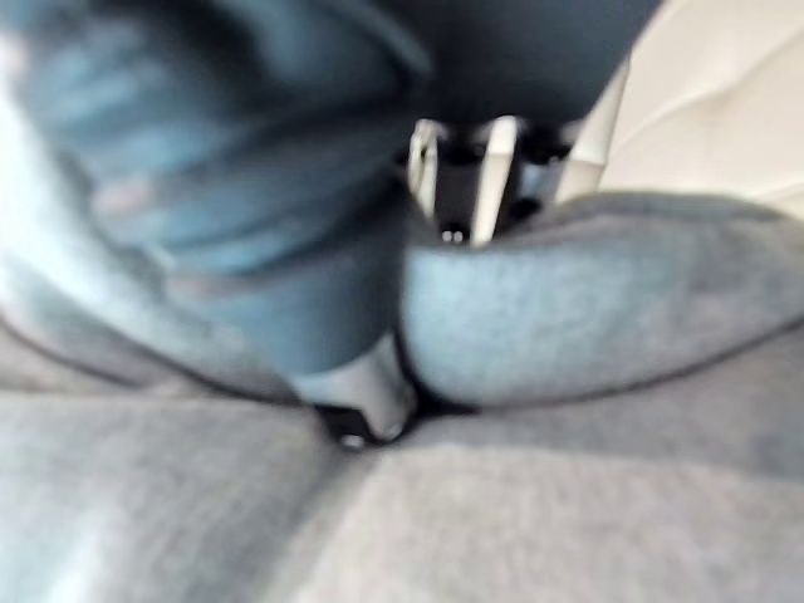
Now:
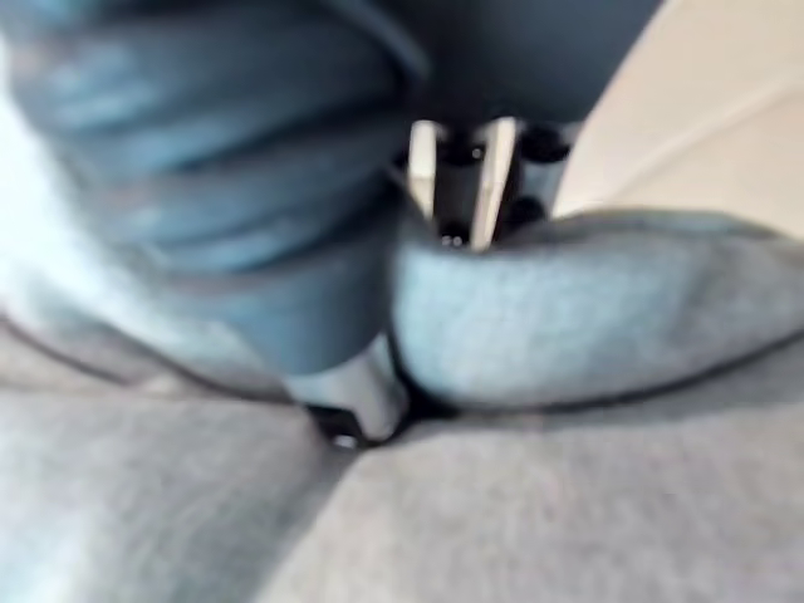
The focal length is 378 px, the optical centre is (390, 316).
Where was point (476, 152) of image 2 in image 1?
on the gripper
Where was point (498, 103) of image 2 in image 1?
on the gripper
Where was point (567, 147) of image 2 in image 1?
on the gripper
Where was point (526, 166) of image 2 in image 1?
on the gripper
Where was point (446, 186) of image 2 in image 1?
on the gripper
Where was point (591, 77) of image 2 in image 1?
on the gripper
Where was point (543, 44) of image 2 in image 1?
on the gripper
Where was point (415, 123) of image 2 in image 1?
on the gripper
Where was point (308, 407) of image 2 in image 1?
on the gripper
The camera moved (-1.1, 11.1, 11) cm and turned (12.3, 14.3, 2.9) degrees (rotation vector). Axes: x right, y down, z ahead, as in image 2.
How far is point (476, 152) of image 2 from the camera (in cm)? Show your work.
In image 1: it moves with the camera, so can't triangulate
Estimated depth ≈ 8.2 cm
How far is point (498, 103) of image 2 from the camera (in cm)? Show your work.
In image 1: it moves with the camera, so can't triangulate
Estimated depth ≈ 6.9 cm
